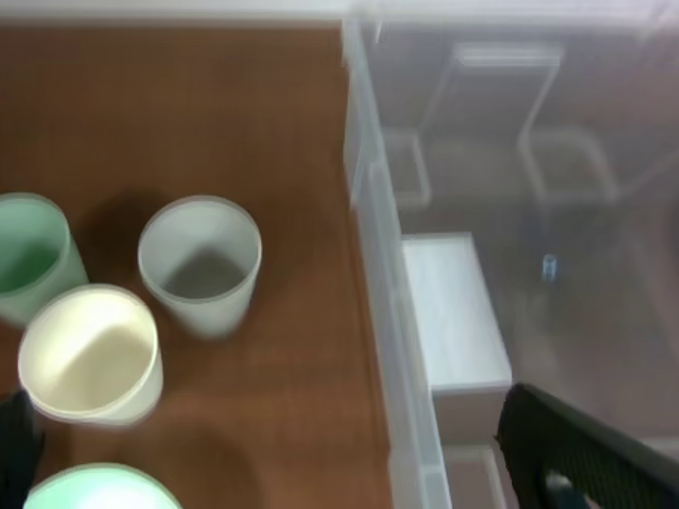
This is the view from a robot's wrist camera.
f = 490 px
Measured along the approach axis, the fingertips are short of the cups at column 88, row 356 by 19 cm.
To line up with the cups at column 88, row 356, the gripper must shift left.
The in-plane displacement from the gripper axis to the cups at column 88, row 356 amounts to 13 cm to the left and 15 cm down.
